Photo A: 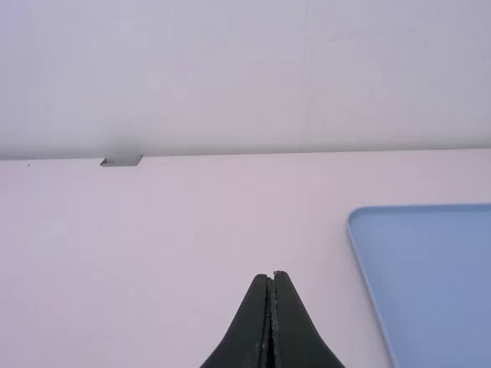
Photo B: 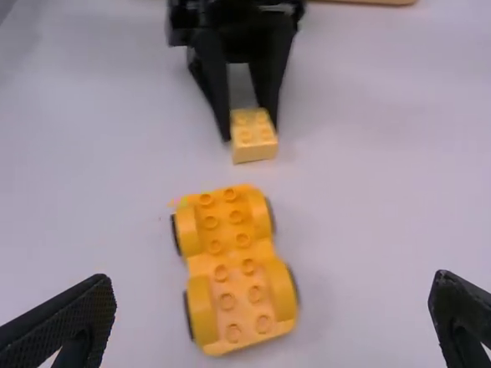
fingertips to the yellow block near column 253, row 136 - 6.3 inches
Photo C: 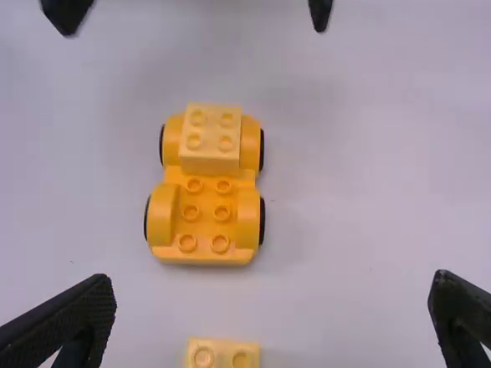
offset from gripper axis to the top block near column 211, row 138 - left: 1.2 inches, up: 0.5 inches
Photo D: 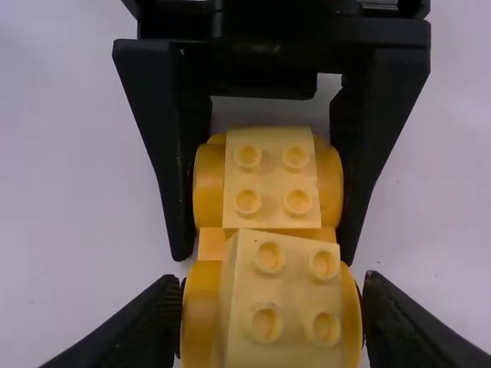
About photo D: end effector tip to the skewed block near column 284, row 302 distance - 0.3 inches
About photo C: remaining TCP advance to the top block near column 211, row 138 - 3.7 inches
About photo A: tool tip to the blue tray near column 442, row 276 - 12.3 inches
